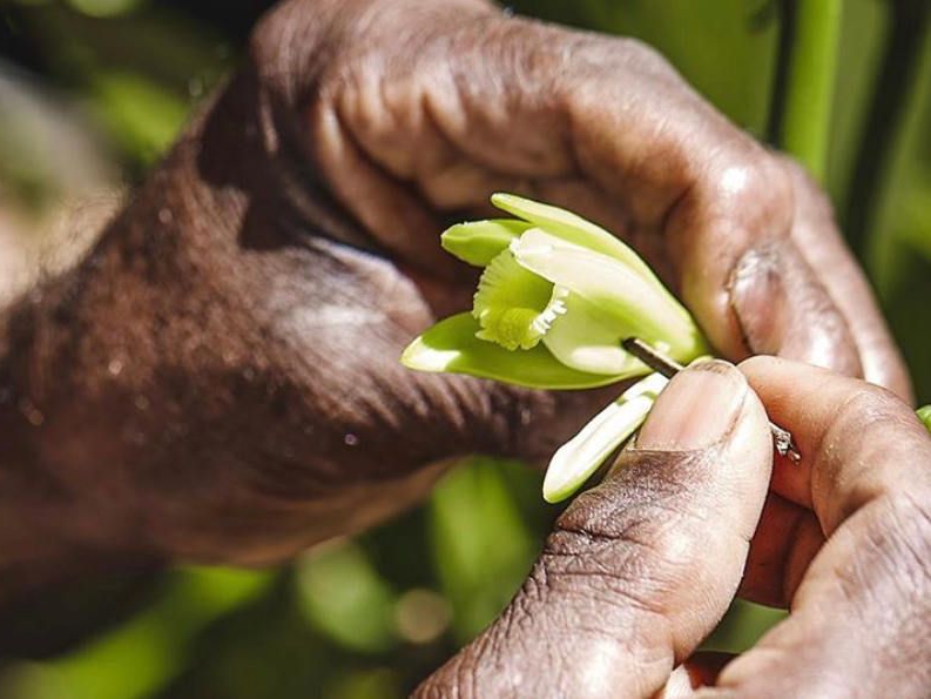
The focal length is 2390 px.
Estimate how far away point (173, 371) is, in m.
0.43
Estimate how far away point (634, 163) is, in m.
0.36
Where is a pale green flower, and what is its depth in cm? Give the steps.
Position in the image: (558, 321)
Endpoints: (463, 226), (648, 412)
Size in pixels = √((648 − 463)² + (412 − 226)²) = 262 px
Real size ≈ 3.8 cm
Depth = focal length × real size ÷ size in pixels = 2390 × 3.8 ÷ 262 = 34.7 cm
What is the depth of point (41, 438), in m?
0.47
